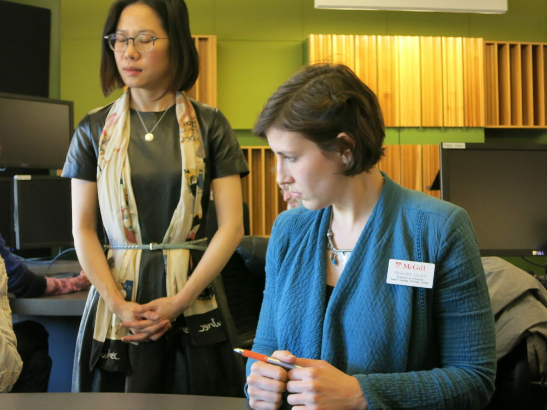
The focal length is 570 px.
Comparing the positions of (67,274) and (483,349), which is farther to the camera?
(67,274)

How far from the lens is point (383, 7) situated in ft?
16.4

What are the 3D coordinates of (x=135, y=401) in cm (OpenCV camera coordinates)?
(-25, 36, 104)

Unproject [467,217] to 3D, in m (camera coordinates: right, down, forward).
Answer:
(0.41, 0.03, 1.22)

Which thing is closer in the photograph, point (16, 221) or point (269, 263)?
point (269, 263)

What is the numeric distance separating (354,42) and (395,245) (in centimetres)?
481

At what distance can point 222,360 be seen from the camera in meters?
1.65

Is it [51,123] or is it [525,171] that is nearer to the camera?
[525,171]

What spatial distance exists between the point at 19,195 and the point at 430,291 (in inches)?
96.7

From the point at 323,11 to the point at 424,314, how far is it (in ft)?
17.7

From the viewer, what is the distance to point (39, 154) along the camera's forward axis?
3682 millimetres

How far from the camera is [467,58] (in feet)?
19.0

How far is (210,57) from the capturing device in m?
5.69

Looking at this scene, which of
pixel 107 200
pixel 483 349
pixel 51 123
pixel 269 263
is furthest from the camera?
pixel 51 123

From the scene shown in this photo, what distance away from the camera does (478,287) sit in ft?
3.82

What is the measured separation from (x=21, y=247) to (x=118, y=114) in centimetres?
160

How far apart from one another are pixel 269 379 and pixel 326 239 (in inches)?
15.2

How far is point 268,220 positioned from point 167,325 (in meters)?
4.24

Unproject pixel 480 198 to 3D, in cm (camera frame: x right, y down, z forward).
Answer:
(90, -3, 248)

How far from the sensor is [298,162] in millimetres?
1211

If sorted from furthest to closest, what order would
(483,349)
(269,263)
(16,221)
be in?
(16,221) > (269,263) > (483,349)

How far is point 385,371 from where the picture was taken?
1.18m

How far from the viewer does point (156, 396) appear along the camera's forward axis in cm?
107
